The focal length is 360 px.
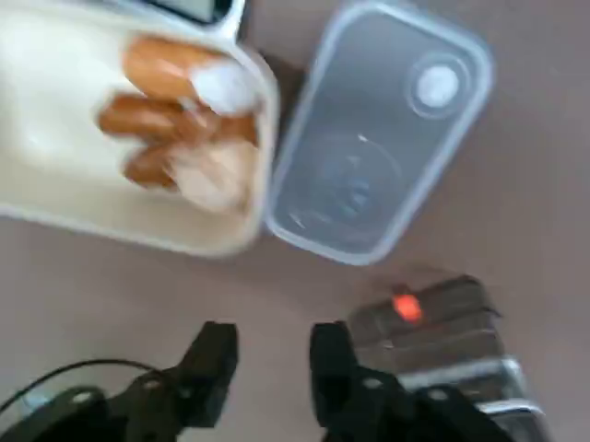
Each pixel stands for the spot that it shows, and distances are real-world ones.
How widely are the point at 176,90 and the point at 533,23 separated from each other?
0.701 feet

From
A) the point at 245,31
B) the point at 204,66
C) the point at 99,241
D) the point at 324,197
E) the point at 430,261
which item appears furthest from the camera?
the point at 99,241

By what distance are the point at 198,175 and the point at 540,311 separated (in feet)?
1.068

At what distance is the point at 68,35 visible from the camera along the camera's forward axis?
0.213 meters

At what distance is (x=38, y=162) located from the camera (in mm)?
242

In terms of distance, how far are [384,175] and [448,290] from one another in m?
0.132

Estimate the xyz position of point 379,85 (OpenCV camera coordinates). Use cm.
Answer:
(5.5, -9.5, 24.0)

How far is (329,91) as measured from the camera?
0.246m

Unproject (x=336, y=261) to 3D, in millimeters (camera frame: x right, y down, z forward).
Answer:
(34, 33, 322)

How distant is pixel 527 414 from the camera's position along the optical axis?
1.021ft

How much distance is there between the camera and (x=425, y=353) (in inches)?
14.66

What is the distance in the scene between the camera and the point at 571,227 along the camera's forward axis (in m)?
0.280

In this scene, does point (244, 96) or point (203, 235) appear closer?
point (244, 96)

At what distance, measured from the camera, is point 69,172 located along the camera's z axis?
9.58 inches

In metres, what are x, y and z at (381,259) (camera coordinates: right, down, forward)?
(0.074, 0.031, 0.317)

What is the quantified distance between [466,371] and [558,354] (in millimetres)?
90

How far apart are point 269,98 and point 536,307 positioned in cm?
31.3

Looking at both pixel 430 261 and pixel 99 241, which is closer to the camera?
pixel 430 261

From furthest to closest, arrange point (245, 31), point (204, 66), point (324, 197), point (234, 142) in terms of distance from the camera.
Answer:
1. point (324, 197)
2. point (245, 31)
3. point (234, 142)
4. point (204, 66)

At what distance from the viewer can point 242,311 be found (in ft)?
1.213

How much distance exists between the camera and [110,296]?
38.0 centimetres

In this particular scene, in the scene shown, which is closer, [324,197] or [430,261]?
[324,197]

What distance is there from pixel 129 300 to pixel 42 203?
0.195m
